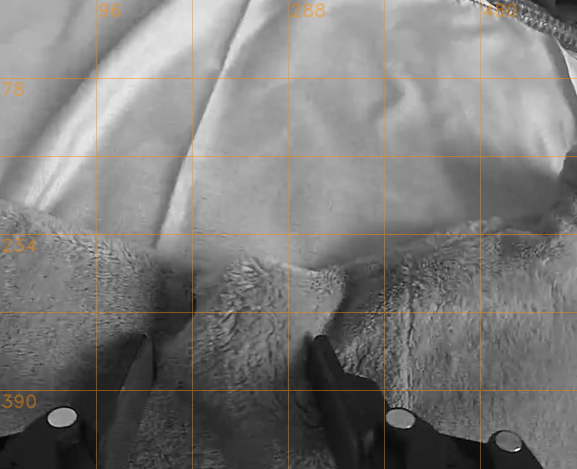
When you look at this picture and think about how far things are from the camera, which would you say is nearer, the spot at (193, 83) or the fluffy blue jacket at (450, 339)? the fluffy blue jacket at (450, 339)
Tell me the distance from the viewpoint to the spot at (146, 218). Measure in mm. 142 mm
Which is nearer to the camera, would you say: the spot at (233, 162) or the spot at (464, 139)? the spot at (233, 162)
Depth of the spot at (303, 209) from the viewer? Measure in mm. 157 mm
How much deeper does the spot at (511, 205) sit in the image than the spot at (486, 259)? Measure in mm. 47 mm
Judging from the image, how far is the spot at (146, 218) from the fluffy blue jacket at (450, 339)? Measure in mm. 121 mm
